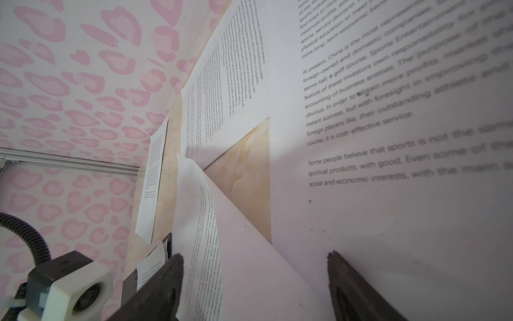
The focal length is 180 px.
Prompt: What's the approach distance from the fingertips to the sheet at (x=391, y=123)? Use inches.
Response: 0.9 inches

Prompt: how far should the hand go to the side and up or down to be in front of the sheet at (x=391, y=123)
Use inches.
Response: right by 2.6 inches and up by 2.5 inches

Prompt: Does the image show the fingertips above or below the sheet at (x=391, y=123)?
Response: below

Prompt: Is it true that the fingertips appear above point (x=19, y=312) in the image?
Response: yes

